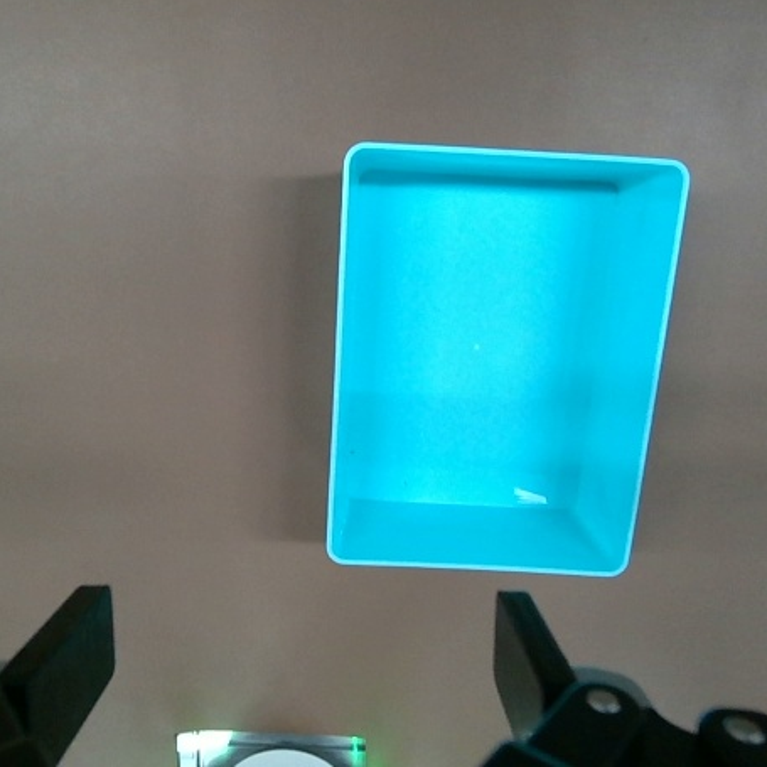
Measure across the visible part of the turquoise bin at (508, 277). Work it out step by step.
Real span ≈ 26.2 cm
Edges: (336, 352), (659, 369)
Span in the image = √((659 - 336)² + (369 - 352)²) = 323 px
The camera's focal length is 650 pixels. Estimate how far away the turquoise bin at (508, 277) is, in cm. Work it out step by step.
Depth = focal length · real span / span in the image = 650 · 26.2 / 323 = 52.7 cm
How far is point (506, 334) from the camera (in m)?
0.572
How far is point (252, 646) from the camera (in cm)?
64.4
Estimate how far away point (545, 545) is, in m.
0.553
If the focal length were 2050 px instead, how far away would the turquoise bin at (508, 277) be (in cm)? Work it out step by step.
Depth = focal length · real span / span in the image = 2050 · 26.2 / 323 = 166.3 cm
